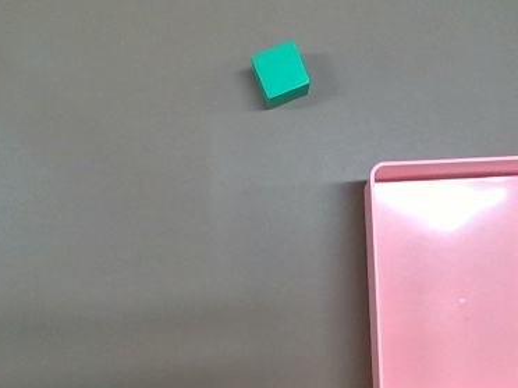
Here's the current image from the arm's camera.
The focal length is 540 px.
**Keeping the green cube at (281, 73) where it is, which way must the pink rectangular plastic bin at (488, 246) be moved to reach it, right or left? Return JSON.**
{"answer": "left"}

**Is the green cube at (281, 73) slimmer than 100 millimeters? Return JSON.**
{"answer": true}

**Toward the green cube at (281, 73) in the image: is the pink rectangular plastic bin at (488, 246) moved up or down? Return JSON.**
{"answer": "up"}

